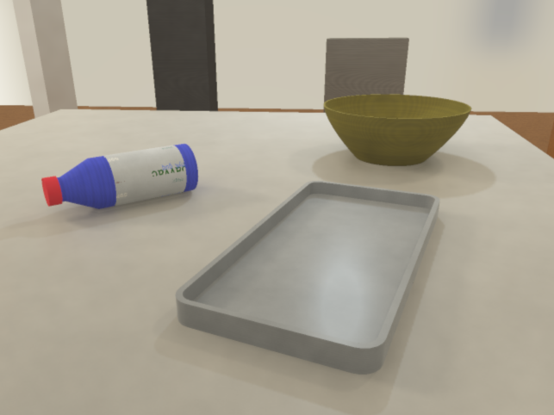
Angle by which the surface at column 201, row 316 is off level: 90°
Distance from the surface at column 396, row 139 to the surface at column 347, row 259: 27.5 centimetres
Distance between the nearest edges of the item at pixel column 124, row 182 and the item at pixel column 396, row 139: 20.9 centimetres
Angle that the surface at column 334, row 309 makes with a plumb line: 90°
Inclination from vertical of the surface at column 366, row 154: 41°
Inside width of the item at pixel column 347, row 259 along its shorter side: 13.5 centimetres
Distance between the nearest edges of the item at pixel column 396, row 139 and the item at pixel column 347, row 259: 11.5 centimetres
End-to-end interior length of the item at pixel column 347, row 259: 27.7 centimetres
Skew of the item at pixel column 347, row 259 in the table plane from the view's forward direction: 23°
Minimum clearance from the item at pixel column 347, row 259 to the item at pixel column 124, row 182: 11.7 centimetres
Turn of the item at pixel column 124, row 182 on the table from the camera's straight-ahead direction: 56°
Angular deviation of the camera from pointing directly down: 69°
